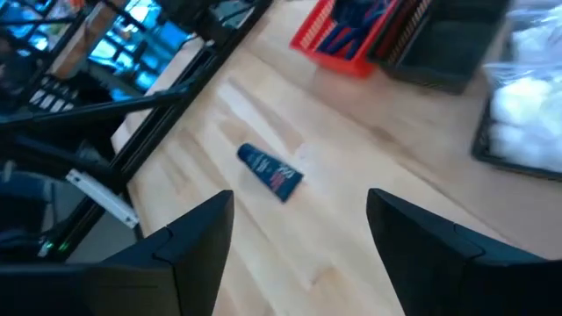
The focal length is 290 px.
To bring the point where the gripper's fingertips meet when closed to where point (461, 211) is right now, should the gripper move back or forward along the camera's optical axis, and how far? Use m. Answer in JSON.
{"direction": "forward", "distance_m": 0.162}

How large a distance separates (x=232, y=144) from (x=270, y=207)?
0.14 meters

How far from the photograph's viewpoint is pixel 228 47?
0.56m

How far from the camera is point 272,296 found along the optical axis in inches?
13.45

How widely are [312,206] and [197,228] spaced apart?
294 millimetres

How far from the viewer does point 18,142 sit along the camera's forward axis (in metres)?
0.44

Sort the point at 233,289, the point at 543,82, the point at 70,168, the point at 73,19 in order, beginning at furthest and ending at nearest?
the point at 73,19, the point at 70,168, the point at 233,289, the point at 543,82

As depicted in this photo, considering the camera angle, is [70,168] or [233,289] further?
[70,168]

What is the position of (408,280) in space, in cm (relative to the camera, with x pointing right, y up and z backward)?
(3.6, -3.4, -8.0)

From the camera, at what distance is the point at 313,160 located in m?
0.38

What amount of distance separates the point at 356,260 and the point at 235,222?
0.18 m

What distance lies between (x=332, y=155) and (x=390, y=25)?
0.17m

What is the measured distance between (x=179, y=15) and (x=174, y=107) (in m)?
0.18

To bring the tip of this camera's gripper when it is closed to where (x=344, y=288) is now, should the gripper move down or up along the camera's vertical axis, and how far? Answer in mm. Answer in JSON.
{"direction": "down", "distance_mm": 119}

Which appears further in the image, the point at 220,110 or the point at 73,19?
the point at 73,19

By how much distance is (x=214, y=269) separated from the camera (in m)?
0.08

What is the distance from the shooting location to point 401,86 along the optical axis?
35.1cm

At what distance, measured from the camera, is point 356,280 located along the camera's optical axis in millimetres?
299

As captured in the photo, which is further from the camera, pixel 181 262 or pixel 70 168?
pixel 70 168

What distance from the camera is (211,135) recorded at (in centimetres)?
51.3

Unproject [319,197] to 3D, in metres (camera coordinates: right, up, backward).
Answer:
(0.048, -0.049, -0.357)

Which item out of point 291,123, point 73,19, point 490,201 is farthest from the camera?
point 73,19

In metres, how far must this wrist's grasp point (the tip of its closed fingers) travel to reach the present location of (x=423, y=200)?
0.23

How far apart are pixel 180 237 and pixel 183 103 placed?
55.3 cm

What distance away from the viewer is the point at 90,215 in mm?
611

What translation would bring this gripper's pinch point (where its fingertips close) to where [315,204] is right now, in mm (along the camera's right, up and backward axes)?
(33, -39, -246)

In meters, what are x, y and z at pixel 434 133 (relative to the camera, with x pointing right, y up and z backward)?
(0.167, 0.026, -0.310)
